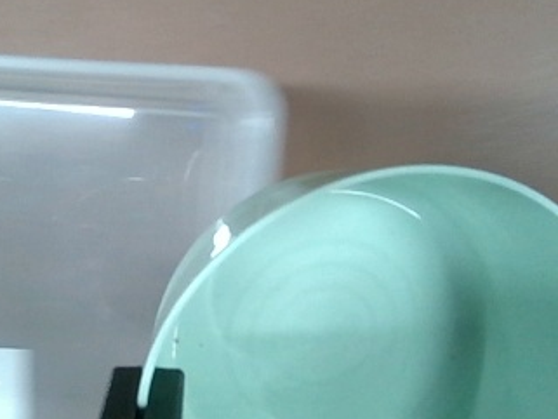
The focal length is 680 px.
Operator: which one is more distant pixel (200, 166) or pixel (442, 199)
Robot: It would be pixel (200, 166).
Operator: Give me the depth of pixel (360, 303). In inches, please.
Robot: It's about 8.2 inches away.
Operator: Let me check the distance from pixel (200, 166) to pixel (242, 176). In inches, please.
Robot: They're about 0.8 inches apart.
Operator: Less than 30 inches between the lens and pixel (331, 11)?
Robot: yes
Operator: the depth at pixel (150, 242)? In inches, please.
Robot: I'd estimate 12.8 inches.
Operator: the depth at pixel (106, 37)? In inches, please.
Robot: 12.1 inches, roughly.
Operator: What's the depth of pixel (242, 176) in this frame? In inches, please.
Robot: Pixel (242, 176) sits about 12.8 inches away.
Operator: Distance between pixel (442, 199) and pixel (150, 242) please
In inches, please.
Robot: roughly 6.8 inches
